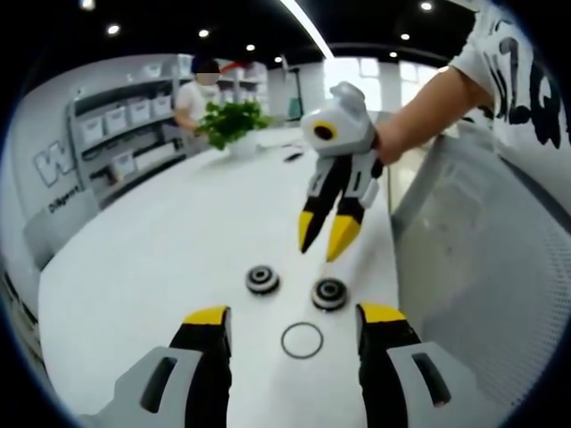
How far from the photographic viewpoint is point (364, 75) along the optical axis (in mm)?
3450

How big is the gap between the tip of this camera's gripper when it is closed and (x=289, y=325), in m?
0.093

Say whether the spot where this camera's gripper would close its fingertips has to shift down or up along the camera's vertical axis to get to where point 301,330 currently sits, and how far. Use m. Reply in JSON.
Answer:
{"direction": "down", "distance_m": 0.062}

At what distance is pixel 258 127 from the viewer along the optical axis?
809 mm

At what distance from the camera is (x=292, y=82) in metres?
3.892

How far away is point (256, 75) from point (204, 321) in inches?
182.74

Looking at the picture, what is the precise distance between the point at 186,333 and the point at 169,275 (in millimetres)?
250

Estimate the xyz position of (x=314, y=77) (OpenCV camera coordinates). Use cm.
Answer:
(62.7, -369.5, 390.4)

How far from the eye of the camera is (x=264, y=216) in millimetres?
385

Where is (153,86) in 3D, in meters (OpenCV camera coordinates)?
(-1.728, -1.678, 1.460)

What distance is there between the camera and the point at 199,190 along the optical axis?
0.574m

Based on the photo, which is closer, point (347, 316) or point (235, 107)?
point (347, 316)

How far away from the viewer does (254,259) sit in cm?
28.2

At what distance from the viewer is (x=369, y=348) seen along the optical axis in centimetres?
6.2

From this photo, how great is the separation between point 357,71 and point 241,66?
2795 millimetres

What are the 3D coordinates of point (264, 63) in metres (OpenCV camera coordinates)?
(-0.676, -4.078, 3.715)

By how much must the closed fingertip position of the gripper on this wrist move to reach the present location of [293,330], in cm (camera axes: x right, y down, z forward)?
(-0.1, 6.2, 6.6)

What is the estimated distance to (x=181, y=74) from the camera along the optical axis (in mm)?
1755

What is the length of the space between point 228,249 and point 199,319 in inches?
9.23

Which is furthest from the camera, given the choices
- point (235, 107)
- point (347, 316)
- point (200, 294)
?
point (235, 107)

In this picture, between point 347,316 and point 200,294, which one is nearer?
point 347,316

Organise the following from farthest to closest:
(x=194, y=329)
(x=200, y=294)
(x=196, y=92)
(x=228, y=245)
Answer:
1. (x=196, y=92)
2. (x=228, y=245)
3. (x=200, y=294)
4. (x=194, y=329)

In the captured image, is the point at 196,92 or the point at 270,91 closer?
the point at 196,92

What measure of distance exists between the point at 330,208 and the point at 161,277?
293mm

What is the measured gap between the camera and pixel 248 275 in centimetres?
23.3

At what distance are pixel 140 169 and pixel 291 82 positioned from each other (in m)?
4.037

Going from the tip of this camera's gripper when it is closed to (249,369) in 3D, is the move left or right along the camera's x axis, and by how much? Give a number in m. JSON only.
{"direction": "left", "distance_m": 0.045}
